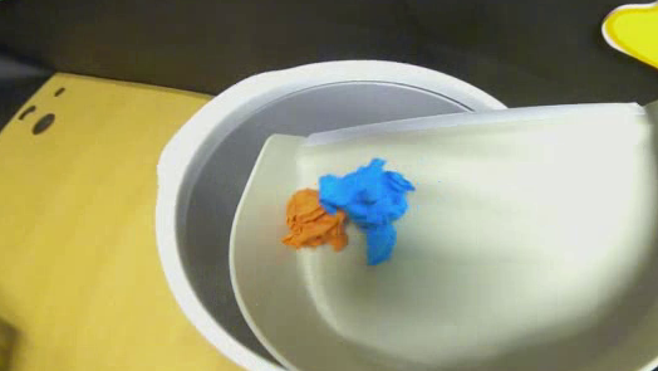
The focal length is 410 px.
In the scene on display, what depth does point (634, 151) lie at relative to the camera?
0.138 metres

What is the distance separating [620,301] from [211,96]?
22.09 inches

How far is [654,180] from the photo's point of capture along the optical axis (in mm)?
130

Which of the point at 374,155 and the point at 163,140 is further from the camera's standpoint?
the point at 163,140

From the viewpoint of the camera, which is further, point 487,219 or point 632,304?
point 487,219

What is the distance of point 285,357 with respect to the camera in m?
0.131

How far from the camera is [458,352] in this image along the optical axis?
0.455 feet

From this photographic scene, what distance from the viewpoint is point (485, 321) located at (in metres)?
0.143

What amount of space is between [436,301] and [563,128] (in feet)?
0.338

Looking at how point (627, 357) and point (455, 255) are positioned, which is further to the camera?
point (455, 255)

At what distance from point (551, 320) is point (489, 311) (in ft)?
0.086

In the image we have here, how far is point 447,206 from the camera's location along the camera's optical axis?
17.2 centimetres

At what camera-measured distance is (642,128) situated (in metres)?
0.138

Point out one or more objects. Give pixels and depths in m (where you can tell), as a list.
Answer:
- white dustpan [539, 265]: 0.145 m
- orange scrap [312, 221]: 0.191 m
- blue paper scrap [363, 196]: 0.182 m
- white garbage bin [207, 189]

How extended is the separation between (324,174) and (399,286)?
7.4 centimetres

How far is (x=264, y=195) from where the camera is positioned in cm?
19.1

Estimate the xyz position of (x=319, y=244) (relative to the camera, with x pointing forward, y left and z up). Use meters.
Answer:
(0.190, 0.005, -0.031)

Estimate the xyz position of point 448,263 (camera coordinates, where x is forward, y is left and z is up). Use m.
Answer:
(0.163, -0.050, -0.038)
